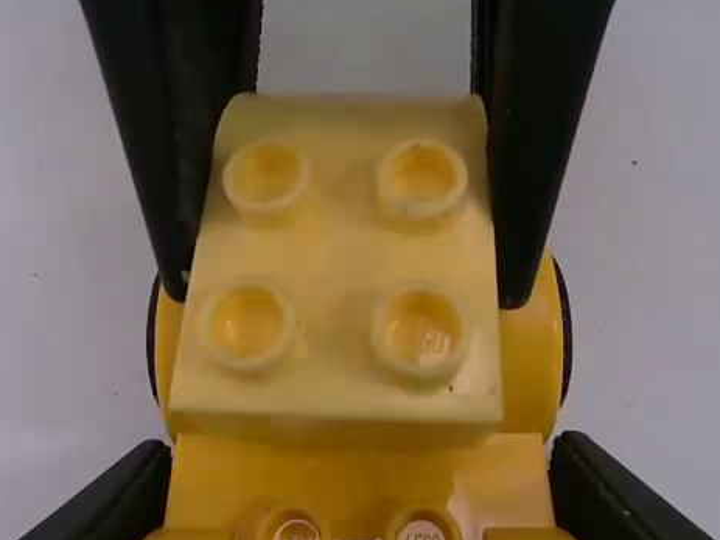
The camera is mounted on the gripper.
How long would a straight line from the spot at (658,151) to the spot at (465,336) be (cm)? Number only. 9.3
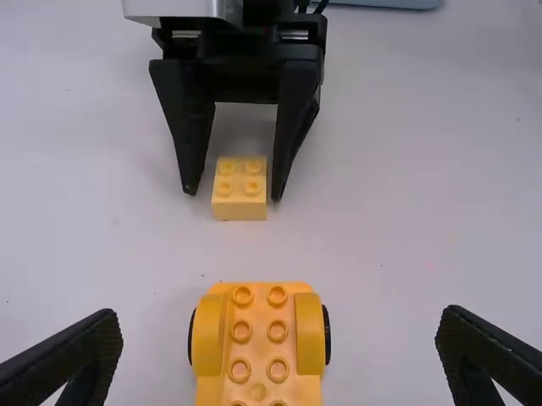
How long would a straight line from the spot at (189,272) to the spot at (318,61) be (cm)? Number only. 13.6
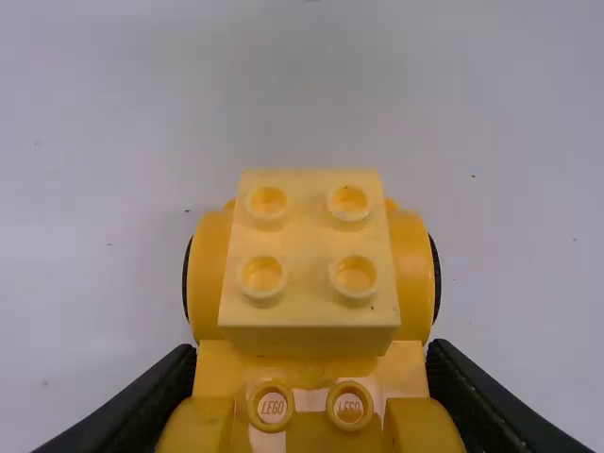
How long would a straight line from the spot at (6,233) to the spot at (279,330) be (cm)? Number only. 11.0
